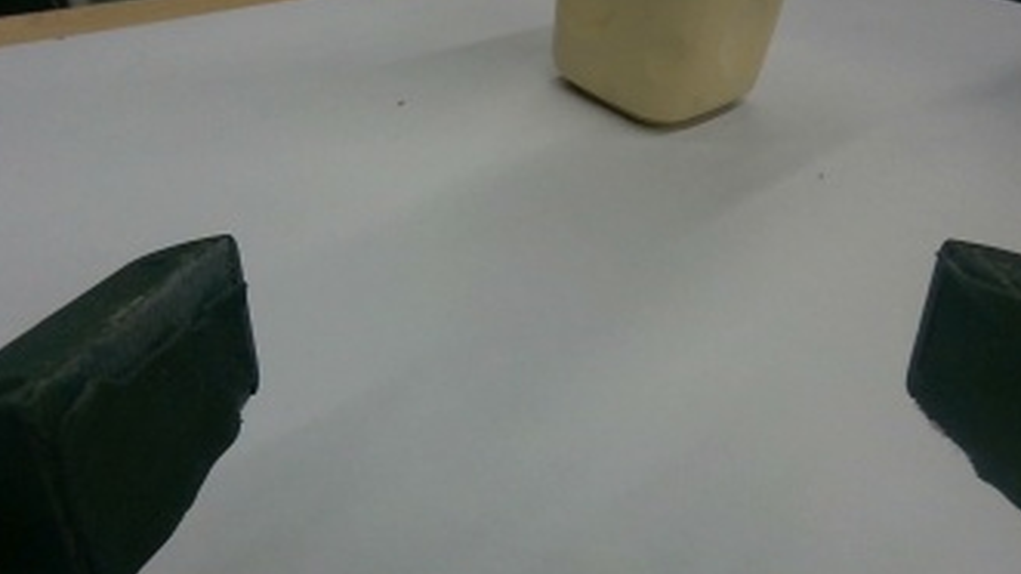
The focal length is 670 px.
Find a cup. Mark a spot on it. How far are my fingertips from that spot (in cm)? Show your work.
Where the fingertips would meet: at (563, 258), depth ≈ 10.8 cm
Cup: at (673, 10), depth ≈ 26.6 cm
Forward = object depth - fingertip depth = 26.6 - 10.8 = 15.8 cm
Right of the fingertips ≈ 5.1 cm
Down from the fingertips ≈ -10.6 cm
Distance = √(forward² + right² + down²) = √(15.8² + 5.1² + (-10.6)²) = 19.7 cm
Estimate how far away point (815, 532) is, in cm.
15.5
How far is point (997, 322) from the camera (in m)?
0.07
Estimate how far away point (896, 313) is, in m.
0.22
